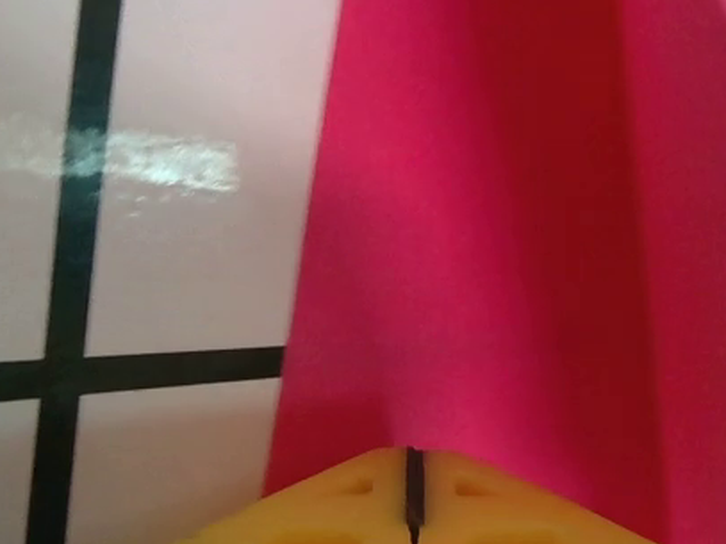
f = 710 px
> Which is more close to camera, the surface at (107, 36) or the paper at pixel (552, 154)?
the surface at (107, 36)
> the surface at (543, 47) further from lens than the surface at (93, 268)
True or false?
true
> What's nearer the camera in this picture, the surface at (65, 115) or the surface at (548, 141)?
the surface at (65, 115)
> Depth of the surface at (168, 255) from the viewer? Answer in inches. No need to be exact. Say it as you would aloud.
three inches
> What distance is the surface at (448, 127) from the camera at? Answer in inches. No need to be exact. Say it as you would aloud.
four inches
